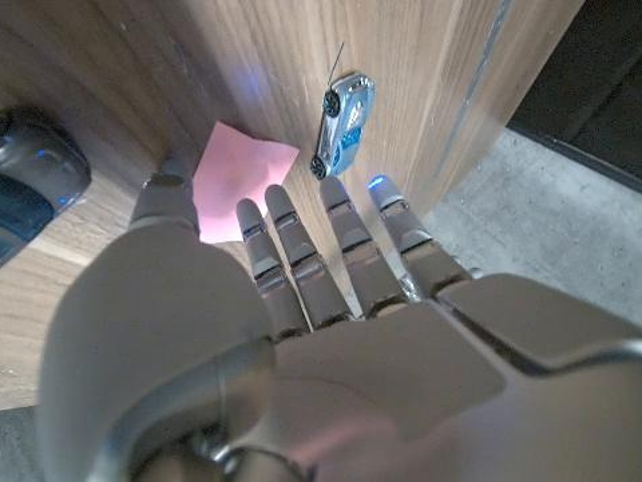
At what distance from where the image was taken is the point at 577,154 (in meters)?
0.698

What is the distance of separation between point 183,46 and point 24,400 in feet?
0.706

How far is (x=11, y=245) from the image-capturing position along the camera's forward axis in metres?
0.084

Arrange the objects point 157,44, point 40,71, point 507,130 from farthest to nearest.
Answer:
point 507,130
point 157,44
point 40,71

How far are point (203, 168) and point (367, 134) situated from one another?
16.0cm

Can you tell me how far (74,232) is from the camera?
0.385 ft

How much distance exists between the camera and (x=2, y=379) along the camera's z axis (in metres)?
0.135

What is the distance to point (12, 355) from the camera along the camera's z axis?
0.132 meters

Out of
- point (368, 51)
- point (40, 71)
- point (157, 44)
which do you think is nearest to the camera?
point (40, 71)

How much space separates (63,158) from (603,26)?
0.708 meters

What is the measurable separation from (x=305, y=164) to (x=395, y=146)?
143mm

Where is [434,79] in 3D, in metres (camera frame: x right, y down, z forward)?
(0.099, -0.134, 0.295)

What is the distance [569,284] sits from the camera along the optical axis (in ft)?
2.235

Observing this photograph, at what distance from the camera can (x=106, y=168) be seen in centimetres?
11.2

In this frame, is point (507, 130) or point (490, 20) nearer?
point (490, 20)

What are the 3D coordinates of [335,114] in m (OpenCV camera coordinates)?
(0.007, -0.073, 0.195)

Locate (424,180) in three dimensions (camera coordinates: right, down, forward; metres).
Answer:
(0.163, -0.091, 0.525)

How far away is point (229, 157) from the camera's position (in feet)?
0.531

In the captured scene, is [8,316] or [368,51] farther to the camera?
[368,51]

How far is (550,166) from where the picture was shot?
741mm

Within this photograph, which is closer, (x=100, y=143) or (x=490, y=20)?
(x=100, y=143)

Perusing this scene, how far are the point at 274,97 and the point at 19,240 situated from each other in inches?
5.04

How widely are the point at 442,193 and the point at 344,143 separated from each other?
56.9 centimetres
